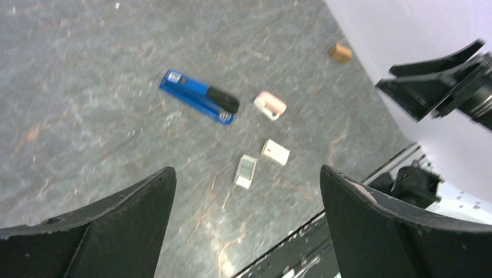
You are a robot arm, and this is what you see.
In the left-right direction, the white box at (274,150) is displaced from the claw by 5.3 cm right.
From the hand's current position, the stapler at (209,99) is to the left.
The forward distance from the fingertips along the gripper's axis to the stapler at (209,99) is 26.4 cm.
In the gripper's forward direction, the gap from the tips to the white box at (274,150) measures 22.9 cm.
